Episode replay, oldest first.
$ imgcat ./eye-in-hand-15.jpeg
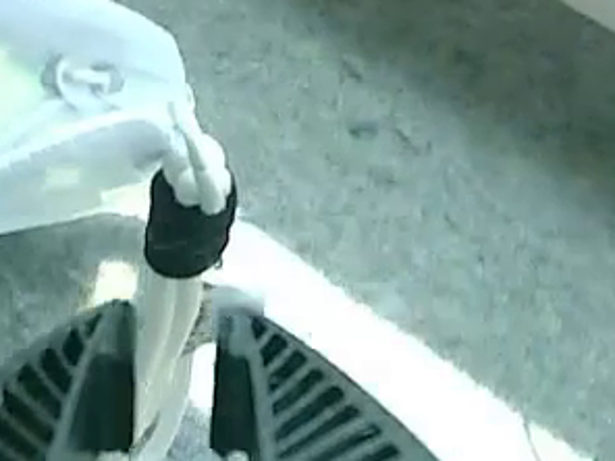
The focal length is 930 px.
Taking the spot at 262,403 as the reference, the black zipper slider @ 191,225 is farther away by 76 mm.
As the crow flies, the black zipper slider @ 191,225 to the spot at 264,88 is 216 mm.
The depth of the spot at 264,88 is 395 mm.
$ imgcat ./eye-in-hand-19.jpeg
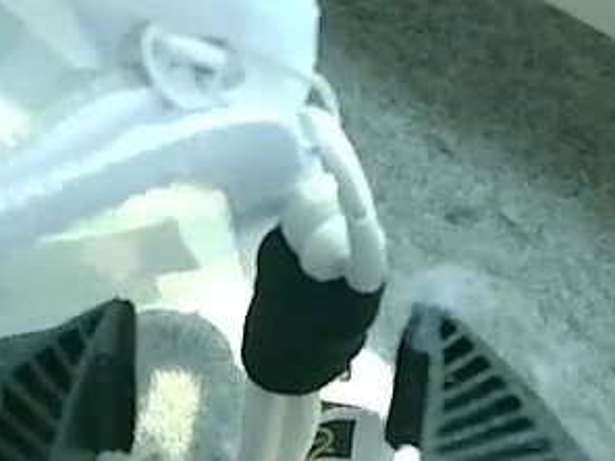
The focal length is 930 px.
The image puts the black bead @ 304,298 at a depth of 140 mm.
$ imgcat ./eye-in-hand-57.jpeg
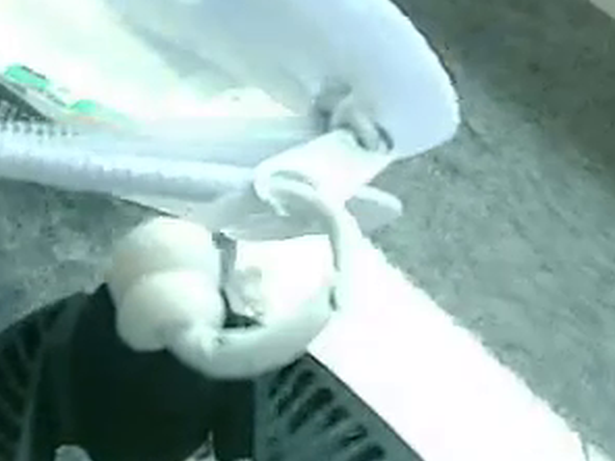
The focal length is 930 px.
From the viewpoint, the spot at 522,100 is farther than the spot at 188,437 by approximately 280 mm.
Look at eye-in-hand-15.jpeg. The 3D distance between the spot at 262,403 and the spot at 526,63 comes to 358 mm.
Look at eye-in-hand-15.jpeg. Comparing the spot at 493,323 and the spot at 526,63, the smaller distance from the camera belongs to the spot at 493,323.
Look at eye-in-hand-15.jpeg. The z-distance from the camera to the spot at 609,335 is 380 mm.
